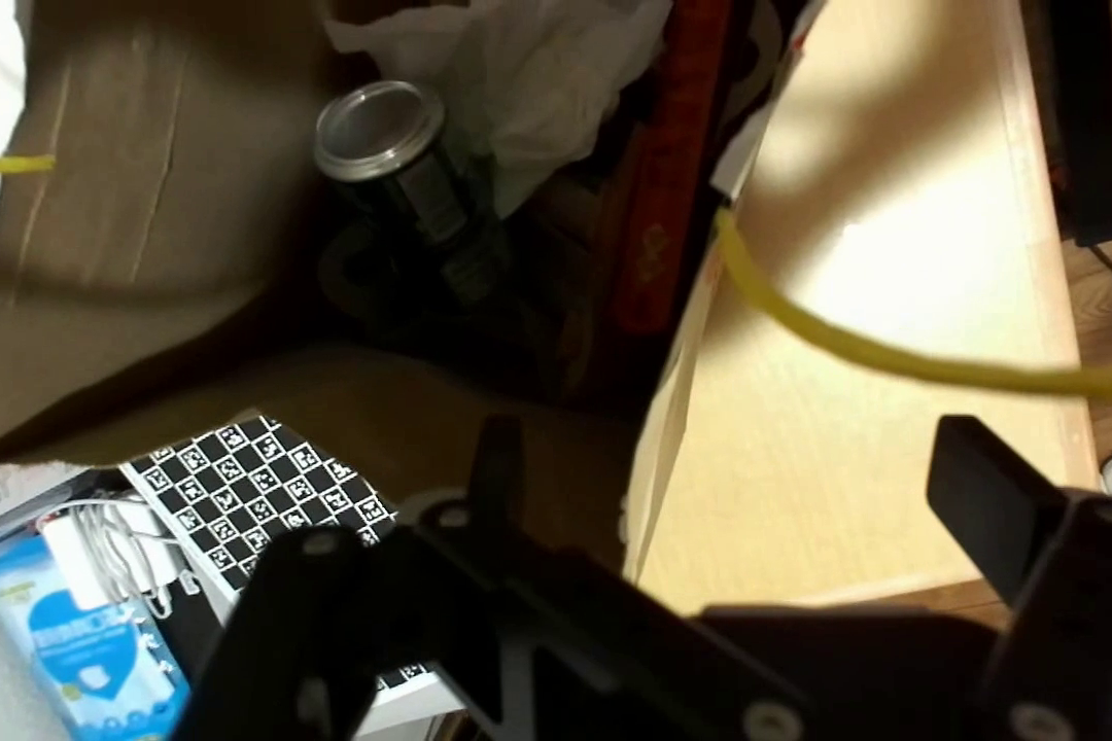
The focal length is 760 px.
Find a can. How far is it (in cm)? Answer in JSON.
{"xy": [382, 155], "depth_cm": 28.7}
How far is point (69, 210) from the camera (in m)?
0.200
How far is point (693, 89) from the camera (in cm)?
32.3
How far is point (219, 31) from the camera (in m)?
0.227
